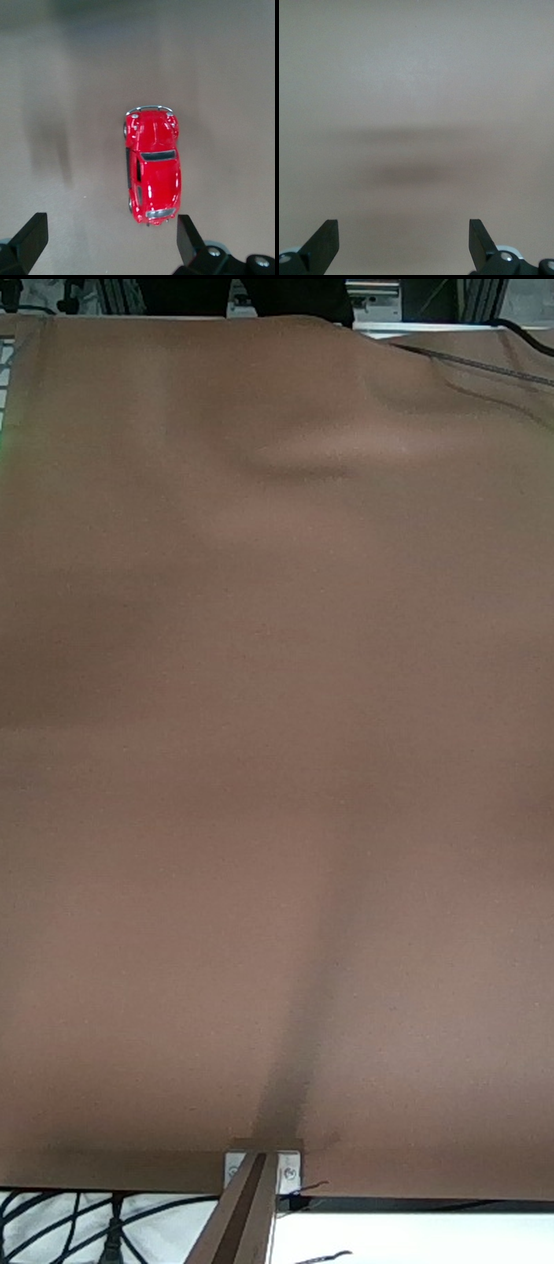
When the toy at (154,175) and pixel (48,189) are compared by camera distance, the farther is pixel (48,189).
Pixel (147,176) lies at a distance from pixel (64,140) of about 0.08m.
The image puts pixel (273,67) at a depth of 0.22m.
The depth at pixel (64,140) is 0.19m.
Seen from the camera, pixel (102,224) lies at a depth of 0.20m.
